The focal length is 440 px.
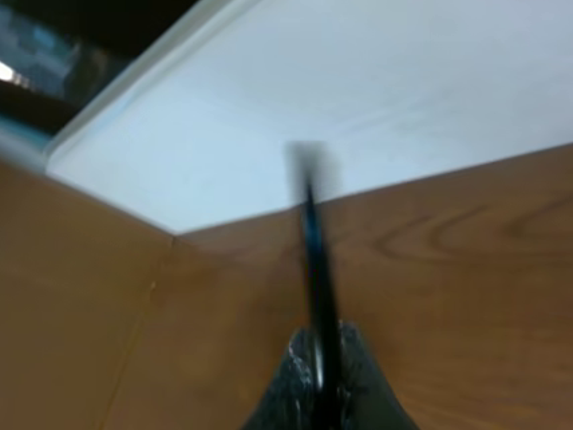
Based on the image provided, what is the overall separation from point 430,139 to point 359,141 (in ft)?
0.321

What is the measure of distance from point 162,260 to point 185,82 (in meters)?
0.696

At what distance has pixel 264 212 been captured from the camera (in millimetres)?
915

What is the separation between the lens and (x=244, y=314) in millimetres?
823

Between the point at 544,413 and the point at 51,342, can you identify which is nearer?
the point at 544,413

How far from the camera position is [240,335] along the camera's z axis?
80.4cm

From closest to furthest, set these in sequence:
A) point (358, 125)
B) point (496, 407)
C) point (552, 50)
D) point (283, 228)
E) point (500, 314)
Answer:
point (552, 50) < point (496, 407) < point (500, 314) < point (358, 125) < point (283, 228)

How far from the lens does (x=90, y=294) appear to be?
41.91 inches

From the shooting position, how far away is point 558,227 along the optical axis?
46.3cm

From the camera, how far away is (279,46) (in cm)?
48.3

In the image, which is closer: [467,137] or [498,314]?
[498,314]

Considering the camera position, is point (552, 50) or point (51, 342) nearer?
point (552, 50)

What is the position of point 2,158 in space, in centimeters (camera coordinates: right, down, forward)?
(-62.2, -12.4, 99.1)

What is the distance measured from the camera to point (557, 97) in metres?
0.438

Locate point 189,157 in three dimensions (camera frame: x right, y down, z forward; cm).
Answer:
(-17.0, -10.2, 78.2)

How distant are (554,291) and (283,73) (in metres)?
0.390

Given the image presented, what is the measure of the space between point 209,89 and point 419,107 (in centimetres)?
27.7

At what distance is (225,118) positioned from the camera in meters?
0.641

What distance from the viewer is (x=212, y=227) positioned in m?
1.074

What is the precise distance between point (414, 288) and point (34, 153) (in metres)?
0.904

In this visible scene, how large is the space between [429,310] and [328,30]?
1.159ft

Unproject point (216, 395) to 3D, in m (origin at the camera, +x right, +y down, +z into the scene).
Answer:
(-0.122, 0.318, 0.777)

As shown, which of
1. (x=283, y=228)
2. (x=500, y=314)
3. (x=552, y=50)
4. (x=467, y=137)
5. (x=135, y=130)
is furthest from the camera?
(x=283, y=228)
